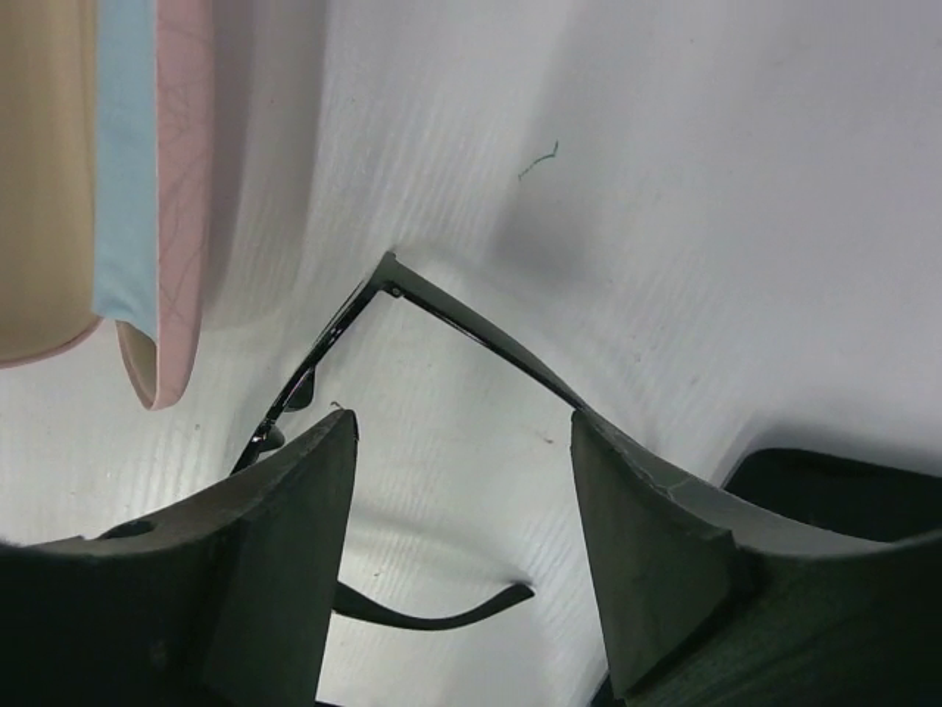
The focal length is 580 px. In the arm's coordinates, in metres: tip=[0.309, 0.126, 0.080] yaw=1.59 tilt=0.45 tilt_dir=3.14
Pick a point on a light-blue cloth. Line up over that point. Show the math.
Light-blue cloth: pixel (125, 124)
Where the gripper would land: (462, 321)
Gap right in the picture ≈ -0.101 m
Gap up in the picture ≈ 0.069 m
Picture right, in the arm's axes = (cos(yaw), sin(yaw)) = (cos(1.59), sin(1.59)) = (-0.019, 1.000)
Picture up, in the arm's axes = (-sin(yaw), cos(yaw)) = (-1.000, -0.019)
Move = gap right × picture right + gap up × picture up = -0.101 × (-0.019, 1.000) + 0.069 × (-1.000, -0.019) = (-0.067, -0.102) m
New position = tip + move = (0.309, 0.126) + (-0.067, -0.102) = (0.242, 0.024) m
Length of the move = √((-0.067)² + (-0.102)²) = 0.122 m
Lined up to begin with (within 0.02 m)? 0.122 ≥ 0.02, so no
